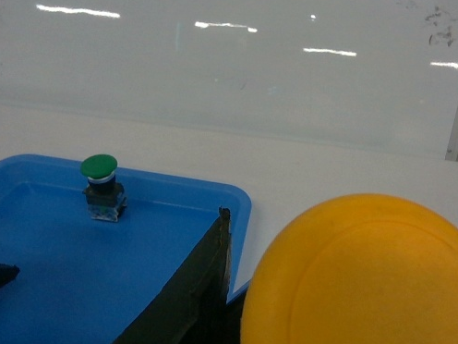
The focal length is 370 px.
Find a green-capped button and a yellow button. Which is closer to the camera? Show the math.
Green-capped button: pixel (98, 165), depth ≈ 40.4 cm
Yellow button: pixel (370, 276), depth ≈ 6.6 cm
Compare the depths: 6.6 < 40.4
Closer to the camera: yellow button
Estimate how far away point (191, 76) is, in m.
0.627
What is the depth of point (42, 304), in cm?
35.0
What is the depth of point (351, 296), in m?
0.066
